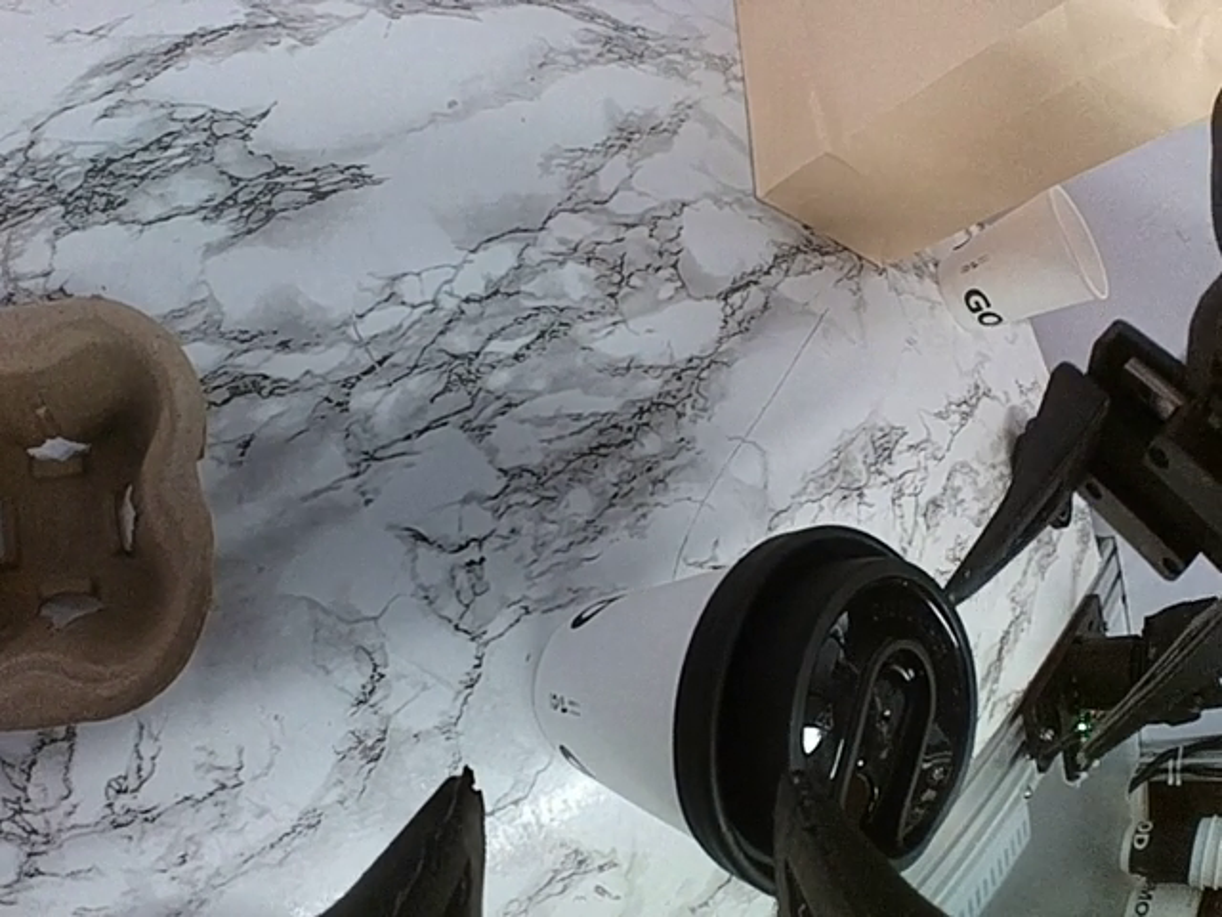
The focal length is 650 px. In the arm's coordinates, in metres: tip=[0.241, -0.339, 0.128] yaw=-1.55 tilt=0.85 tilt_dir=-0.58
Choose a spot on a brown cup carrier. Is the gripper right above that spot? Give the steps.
Brown cup carrier: pixel (104, 511)
Spot straight below the gripper: (432, 715)
Gap right in the image ≈ -0.109 m
Gap up in the image ≈ 0.056 m
Image right, in the arm's axes = (cos(yaw), sin(yaw)) = (cos(-1.55), sin(-1.55)) = (0.021, -1.000)
Image up, in the arm's axes = (-sin(yaw), cos(yaw)) = (1.000, 0.021)
Move = gap right × image right + gap up × image up = -0.109 × (0.021, -1.000) + 0.056 × (1.000, 0.021) = (0.054, 0.110) m
Goal = tip + move = (0.241, -0.339) + (0.054, 0.110) = (0.295, -0.229) m
Length of the move = √(0.054² + 0.110²) = 0.123 m
Lined up (within 0.02 m)? 0.123 ≥ 0.02, so no
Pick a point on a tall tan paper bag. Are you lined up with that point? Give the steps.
Tall tan paper bag: pixel (909, 119)
Spot straight below the gripper: (432, 715)
Gap right in the image ≈ 0.174 m
Gap up in the image ≈ 0.250 m
Image right, in the arm's axes = (cos(yaw), sin(yaw)) = (cos(-1.55), sin(-1.55)) = (0.021, -1.000)
Image up, in the arm's axes = (-sin(yaw), cos(yaw)) = (1.000, 0.021)
Move = gap right × image right + gap up × image up = 0.174 × (0.021, -1.000) + 0.250 × (1.000, 0.021) = (0.254, -0.169) m
Goal = tip + move = (0.241, -0.339) + (0.254, -0.169) = (0.495, -0.508) m
Length of the move = √(0.254² + (-0.169)²) = 0.305 m
Lined up (within 0.02 m)? 0.305 ≥ 0.02, so no
